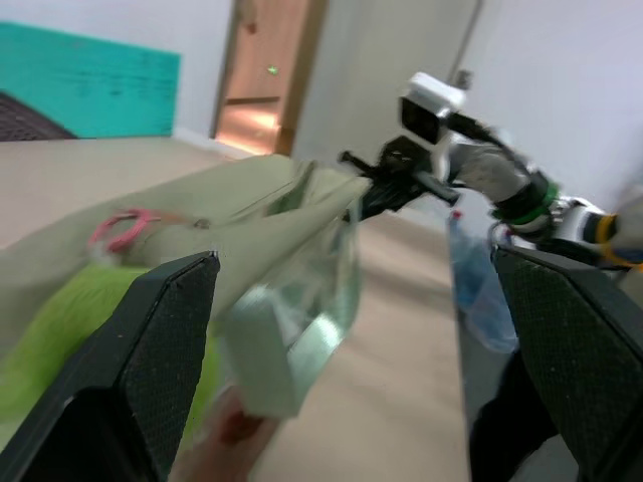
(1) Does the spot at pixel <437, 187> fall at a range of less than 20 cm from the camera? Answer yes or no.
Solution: No
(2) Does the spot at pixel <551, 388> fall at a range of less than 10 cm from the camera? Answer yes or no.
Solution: Yes
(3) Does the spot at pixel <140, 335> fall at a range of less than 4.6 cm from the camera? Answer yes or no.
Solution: No
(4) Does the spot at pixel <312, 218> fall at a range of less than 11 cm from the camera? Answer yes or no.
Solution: No
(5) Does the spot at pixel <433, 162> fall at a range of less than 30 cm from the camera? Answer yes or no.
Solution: No
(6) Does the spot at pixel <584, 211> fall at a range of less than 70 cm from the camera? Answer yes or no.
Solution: Yes
